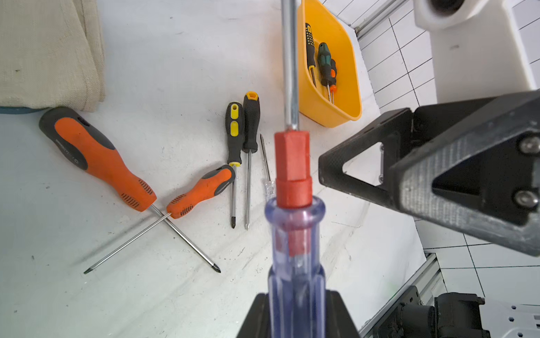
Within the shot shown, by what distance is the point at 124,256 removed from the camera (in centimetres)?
22.1

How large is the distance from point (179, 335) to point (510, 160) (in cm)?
27.5

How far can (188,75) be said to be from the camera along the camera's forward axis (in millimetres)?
314

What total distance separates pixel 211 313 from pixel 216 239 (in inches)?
2.75

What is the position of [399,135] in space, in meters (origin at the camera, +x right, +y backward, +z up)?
(0.081, -0.139, 0.020)

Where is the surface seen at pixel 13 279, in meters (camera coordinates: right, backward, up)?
(-0.178, -0.181, -0.072)

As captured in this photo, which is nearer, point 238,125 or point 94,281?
point 94,281

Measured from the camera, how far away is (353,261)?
421mm

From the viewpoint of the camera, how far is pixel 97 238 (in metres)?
0.213

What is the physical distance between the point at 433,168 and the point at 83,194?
0.258 m

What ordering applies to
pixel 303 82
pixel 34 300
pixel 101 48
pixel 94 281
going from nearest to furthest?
pixel 34 300
pixel 94 281
pixel 101 48
pixel 303 82

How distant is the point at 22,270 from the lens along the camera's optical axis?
0.184m

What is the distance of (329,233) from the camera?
40.1 centimetres

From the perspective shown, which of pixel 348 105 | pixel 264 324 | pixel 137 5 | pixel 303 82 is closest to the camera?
pixel 264 324

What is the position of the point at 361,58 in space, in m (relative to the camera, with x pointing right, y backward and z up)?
(0.292, -0.719, 0.328)

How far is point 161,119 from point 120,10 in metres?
0.126

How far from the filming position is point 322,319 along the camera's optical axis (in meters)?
0.067

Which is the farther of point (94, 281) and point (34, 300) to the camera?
point (94, 281)

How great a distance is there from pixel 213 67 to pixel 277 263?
33.0 centimetres

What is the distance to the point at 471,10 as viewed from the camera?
0.089 meters

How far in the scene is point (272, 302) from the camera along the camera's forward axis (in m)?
0.068

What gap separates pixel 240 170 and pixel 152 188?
11.0 centimetres

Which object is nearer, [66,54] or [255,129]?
[66,54]
